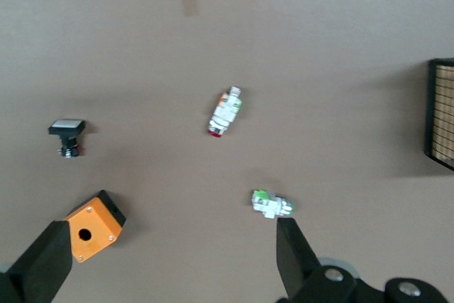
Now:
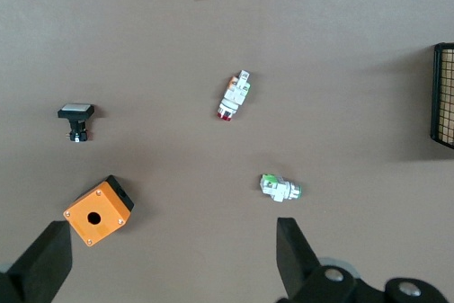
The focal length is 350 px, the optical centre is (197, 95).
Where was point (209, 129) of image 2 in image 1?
[200, 144]
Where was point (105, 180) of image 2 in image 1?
[96, 195]
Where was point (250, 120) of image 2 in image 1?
[241, 136]
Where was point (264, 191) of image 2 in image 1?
[255, 207]
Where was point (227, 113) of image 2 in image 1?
[217, 130]
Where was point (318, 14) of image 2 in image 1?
[310, 30]
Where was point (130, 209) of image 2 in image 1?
[122, 224]
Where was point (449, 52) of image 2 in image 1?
[442, 68]
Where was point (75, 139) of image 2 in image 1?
[67, 155]
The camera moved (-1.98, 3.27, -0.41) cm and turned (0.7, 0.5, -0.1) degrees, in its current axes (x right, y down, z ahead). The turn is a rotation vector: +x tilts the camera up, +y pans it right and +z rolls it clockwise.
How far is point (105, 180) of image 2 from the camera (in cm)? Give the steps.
In image 1: (96, 195)
Lens distortion: small
With the camera's turn undone = (96, 195) rotated by (-0.7, -0.5, 0.1) degrees = (92, 200)
Shift in y = 200 - 180 = 20 px
Pixels from centre = 200 - 95 = 105 px
Depth = (focal length × move down - pixels from centre × move ahead) / shift = (350 × 3.27 - 105 × (-0.41)) / 20 = (1144.5 - (-43.05)) / 20 = 1187.55 / 20 = 59.4 cm
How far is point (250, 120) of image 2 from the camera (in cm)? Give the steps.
In image 1: (241, 136)
Lens distortion: small
With the camera's turn undone = (241, 136) rotated by (-0.7, -0.5, 0.1) degrees = (238, 140)
Shift in y = 140 - 120 = 20 px
Pixels from centre = 140 - 95 = 45 px
Depth = (focal length × move down - pixels from centre × move ahead) / shift = (350 × 3.27 - 45 × (-0.41)) / 20 = (1144.5 - (-18.45)) / 20 = 1162.95 / 20 = 58.1 cm
